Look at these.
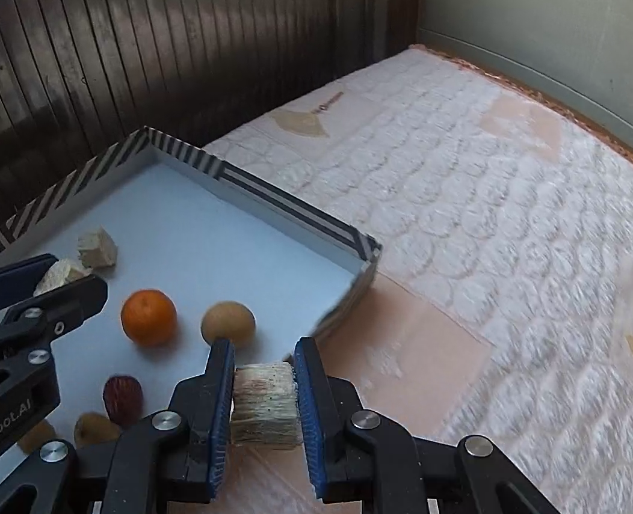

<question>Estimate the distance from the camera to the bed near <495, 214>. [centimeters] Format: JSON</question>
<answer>{"estimate_cm": 27.9}</answer>
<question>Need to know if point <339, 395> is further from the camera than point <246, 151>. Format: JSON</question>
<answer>{"estimate": false}</answer>
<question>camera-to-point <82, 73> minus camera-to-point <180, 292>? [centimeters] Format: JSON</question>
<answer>{"estimate_cm": 5.9}</answer>
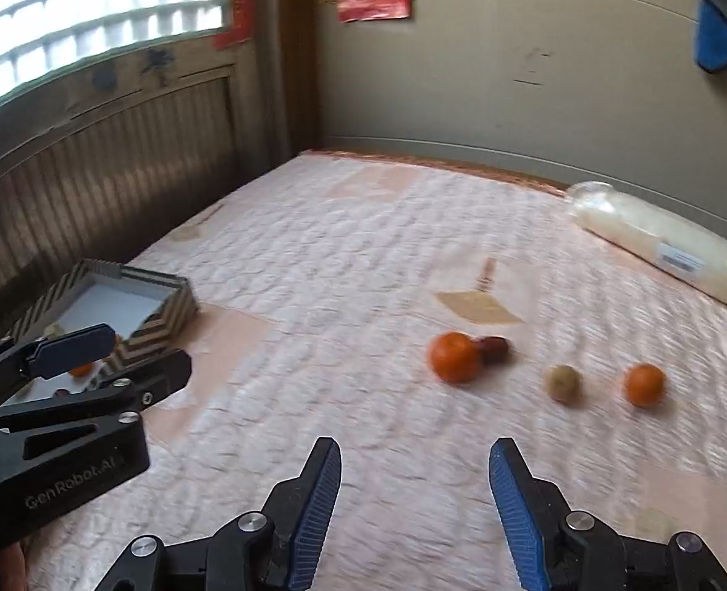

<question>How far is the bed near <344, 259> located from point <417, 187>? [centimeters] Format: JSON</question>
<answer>{"estimate_cm": 21.1}</answer>
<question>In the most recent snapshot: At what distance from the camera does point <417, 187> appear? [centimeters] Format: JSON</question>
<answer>{"estimate_cm": 52.9}</answer>
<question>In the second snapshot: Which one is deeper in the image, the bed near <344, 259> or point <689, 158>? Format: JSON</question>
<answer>{"estimate": "point <689, 158>"}</answer>
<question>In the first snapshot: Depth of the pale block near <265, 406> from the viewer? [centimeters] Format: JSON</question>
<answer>{"estimate_cm": 10.4}</answer>
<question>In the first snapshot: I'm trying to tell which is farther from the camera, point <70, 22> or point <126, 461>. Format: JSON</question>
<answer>{"estimate": "point <70, 22>"}</answer>
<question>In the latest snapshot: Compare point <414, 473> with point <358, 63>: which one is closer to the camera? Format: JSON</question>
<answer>{"estimate": "point <414, 473>"}</answer>
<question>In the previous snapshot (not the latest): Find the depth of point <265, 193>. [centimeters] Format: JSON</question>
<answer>{"estimate_cm": 23.9}</answer>
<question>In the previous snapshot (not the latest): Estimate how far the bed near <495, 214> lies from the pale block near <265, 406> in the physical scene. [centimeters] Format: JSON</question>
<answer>{"estimate_cm": 25.2}</answer>
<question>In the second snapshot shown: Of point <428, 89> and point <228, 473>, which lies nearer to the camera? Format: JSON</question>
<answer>{"estimate": "point <228, 473>"}</answer>
